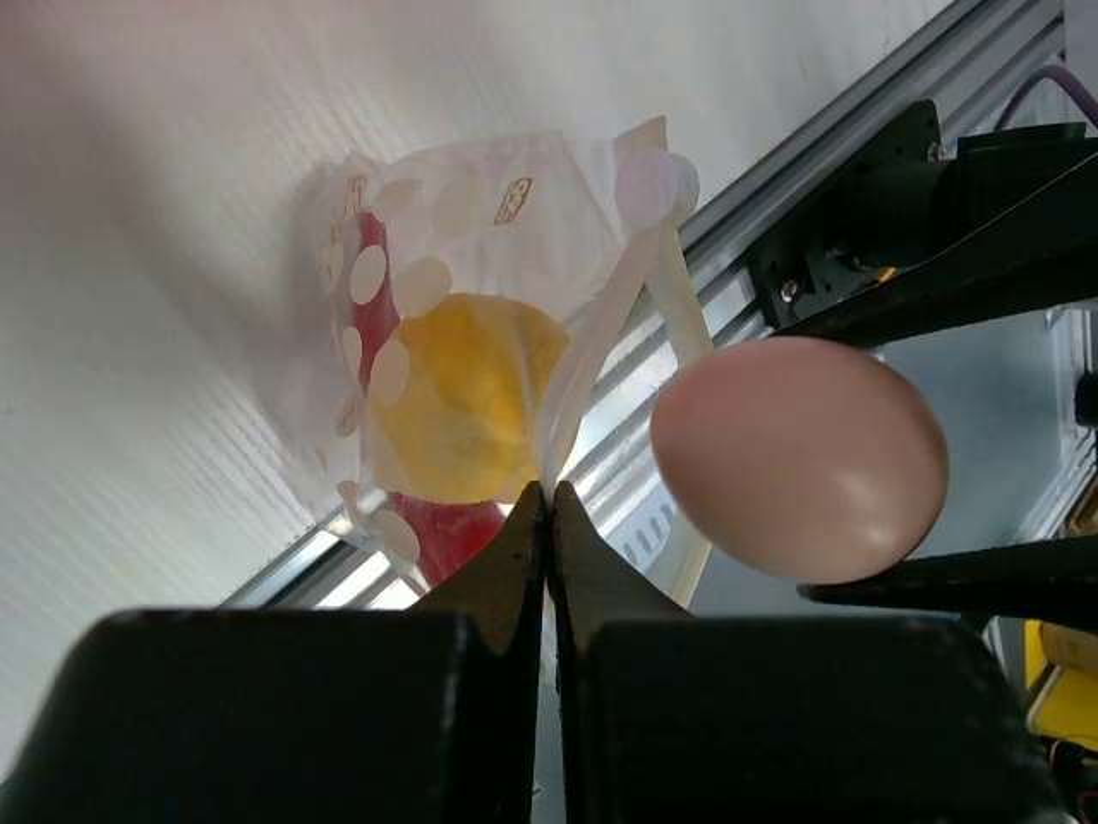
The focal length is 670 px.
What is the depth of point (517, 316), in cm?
16.8
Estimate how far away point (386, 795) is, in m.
0.03
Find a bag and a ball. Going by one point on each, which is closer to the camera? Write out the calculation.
Bag: pixel (464, 222), depth ≈ 18.3 cm
Ball: pixel (800, 457), depth ≈ 11.9 cm
Comparison: 11.9 < 18.3
Closer: ball
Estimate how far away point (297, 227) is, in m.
0.25
